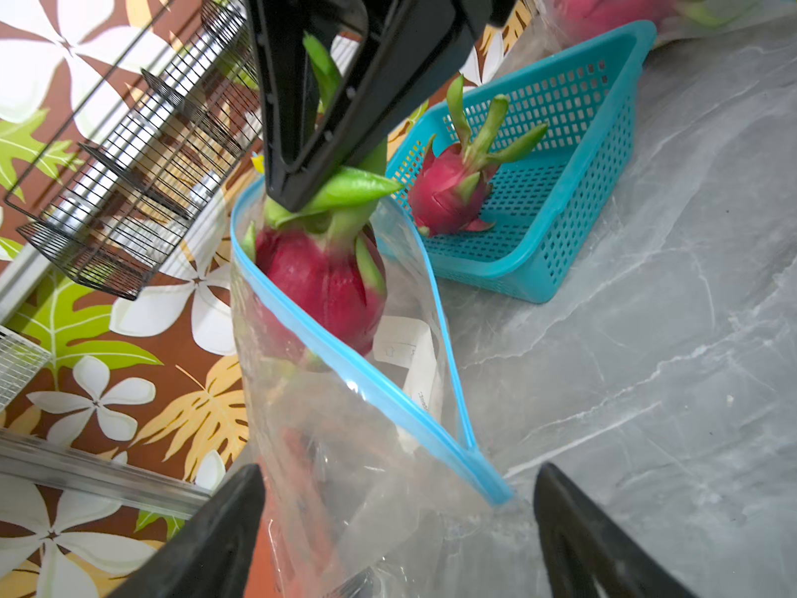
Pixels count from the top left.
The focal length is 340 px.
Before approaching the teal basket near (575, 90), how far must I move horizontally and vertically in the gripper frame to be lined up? 200 millimeters to the right, 111 millimeters up
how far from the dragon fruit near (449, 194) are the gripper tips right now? 367 millimeters
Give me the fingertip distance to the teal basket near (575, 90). 432 millimeters
